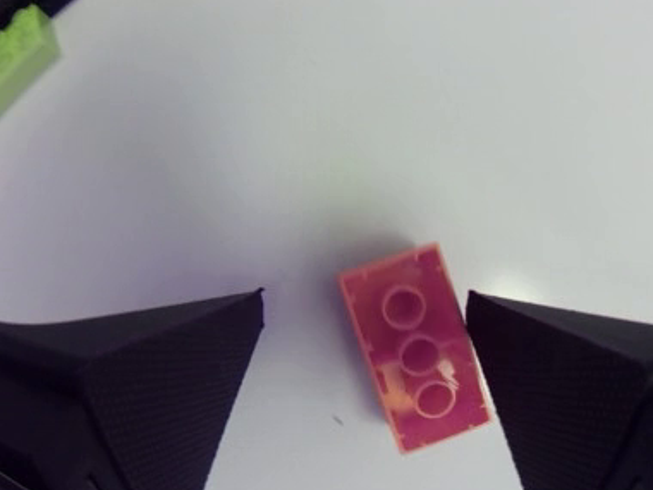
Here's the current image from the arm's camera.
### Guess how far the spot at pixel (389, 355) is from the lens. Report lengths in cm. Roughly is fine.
11 centimeters.

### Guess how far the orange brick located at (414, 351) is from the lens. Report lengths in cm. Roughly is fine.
11 centimeters.

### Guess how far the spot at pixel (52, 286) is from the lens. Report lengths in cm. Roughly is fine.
14 centimeters.

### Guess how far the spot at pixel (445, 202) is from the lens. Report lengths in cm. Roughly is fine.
13 centimeters.

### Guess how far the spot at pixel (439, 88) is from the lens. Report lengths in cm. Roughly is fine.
14 centimeters.

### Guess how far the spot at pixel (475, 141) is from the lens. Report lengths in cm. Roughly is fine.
13 centimeters.

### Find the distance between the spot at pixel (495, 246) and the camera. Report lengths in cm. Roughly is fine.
13 centimeters.

